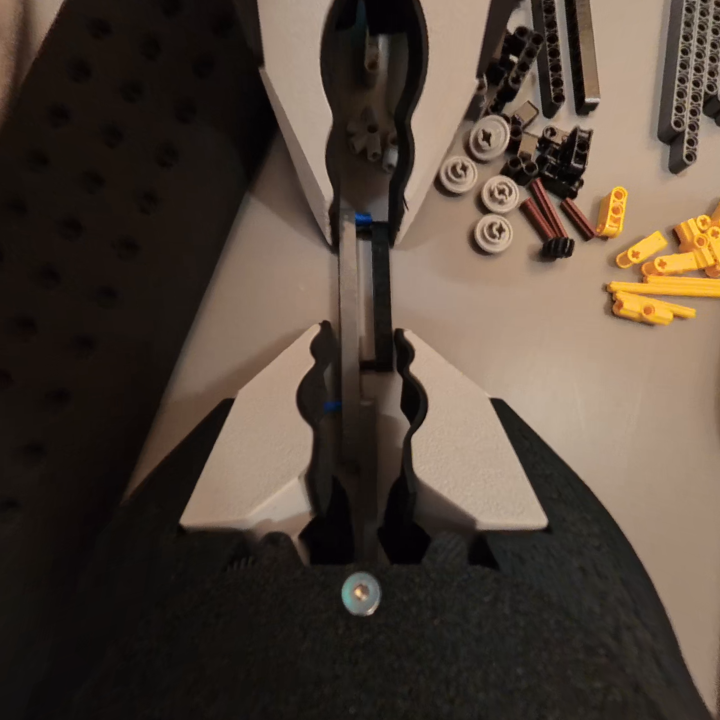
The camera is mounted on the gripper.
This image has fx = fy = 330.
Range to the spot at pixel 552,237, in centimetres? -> about 15.9 cm
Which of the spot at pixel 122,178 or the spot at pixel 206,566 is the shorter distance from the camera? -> the spot at pixel 206,566
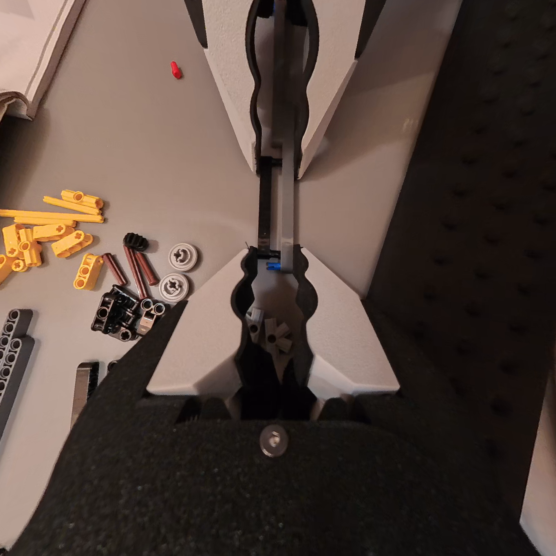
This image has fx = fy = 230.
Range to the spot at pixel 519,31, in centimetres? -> about 15.1 cm
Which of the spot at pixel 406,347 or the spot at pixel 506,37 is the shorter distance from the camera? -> the spot at pixel 406,347
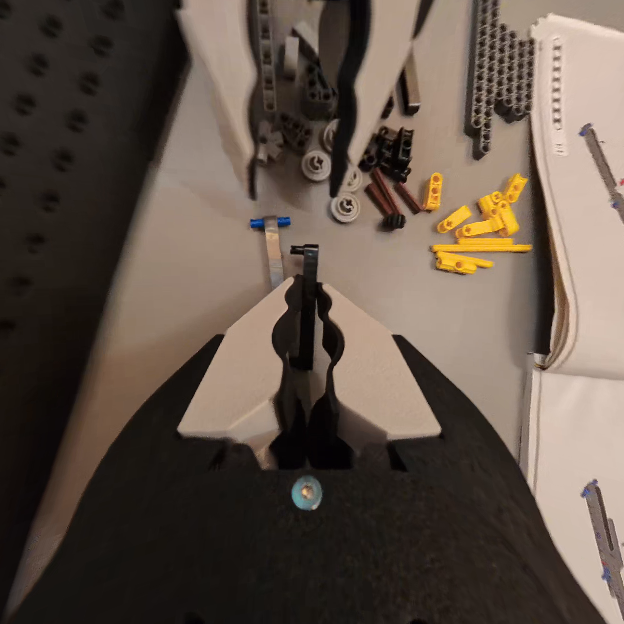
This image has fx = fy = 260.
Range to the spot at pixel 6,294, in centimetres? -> about 12.4 cm
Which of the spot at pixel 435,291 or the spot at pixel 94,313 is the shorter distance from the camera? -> the spot at pixel 94,313
